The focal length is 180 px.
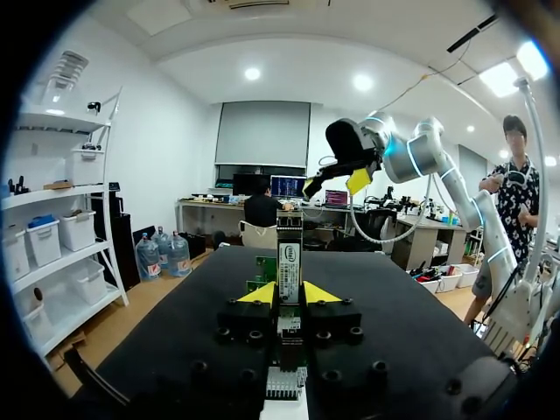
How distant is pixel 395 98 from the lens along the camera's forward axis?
2117mm

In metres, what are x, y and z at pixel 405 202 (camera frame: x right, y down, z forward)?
(1.439, -0.141, 1.938)

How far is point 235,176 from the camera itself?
112.46 inches

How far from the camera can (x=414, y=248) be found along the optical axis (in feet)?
5.32

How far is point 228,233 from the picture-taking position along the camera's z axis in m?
3.20

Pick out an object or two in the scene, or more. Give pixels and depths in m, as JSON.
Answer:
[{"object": "module", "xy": [289, 263], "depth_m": 0.112}]

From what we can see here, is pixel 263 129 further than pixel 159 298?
Yes

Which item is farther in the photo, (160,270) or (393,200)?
(393,200)

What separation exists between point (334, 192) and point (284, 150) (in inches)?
43.99

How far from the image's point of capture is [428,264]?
1638 millimetres

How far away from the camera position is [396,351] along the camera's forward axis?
0.689 ft

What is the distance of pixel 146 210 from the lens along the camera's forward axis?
72.17 inches

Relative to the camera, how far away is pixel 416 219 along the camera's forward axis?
2055 millimetres

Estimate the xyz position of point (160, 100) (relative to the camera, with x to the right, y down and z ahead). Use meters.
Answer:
(-1.719, -1.530, 1.666)

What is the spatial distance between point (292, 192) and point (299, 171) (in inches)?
16.27

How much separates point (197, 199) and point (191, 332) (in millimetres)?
2709

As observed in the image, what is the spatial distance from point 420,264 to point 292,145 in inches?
104.50

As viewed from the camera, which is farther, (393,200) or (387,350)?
(393,200)
